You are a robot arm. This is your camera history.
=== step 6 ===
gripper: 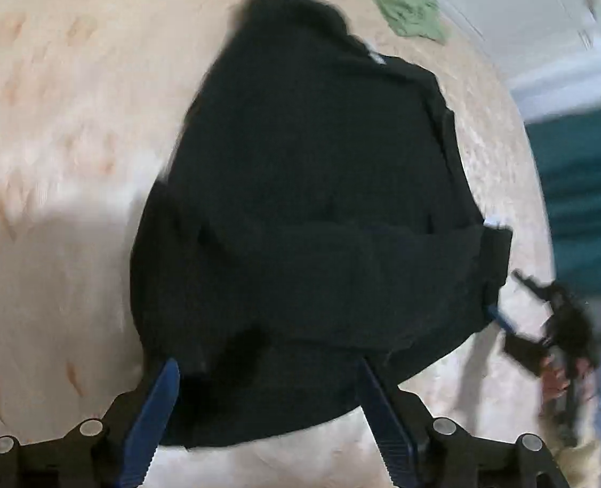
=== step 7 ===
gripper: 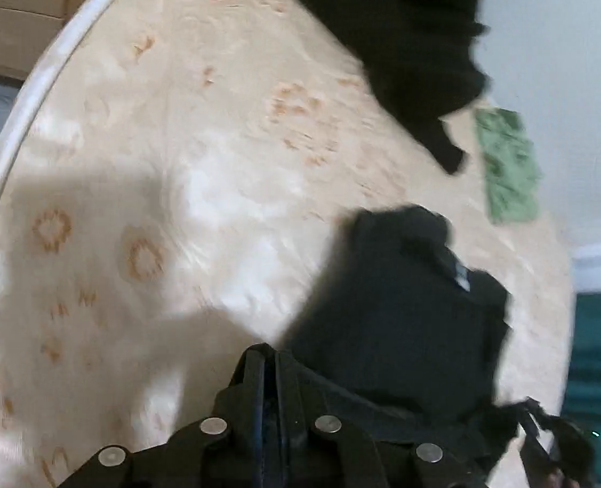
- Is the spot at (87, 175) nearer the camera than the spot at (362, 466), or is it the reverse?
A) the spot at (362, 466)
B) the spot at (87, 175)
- A)
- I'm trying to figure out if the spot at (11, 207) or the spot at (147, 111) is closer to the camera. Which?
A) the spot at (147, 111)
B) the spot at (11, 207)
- B)
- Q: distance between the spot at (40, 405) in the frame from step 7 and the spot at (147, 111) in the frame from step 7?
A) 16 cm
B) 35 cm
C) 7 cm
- A)
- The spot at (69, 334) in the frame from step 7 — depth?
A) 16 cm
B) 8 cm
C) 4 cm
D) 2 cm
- A)
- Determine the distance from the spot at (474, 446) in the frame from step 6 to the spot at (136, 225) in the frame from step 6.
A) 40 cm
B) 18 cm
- B)
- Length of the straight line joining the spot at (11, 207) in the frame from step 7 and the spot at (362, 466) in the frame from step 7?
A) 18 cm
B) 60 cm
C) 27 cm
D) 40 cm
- A)
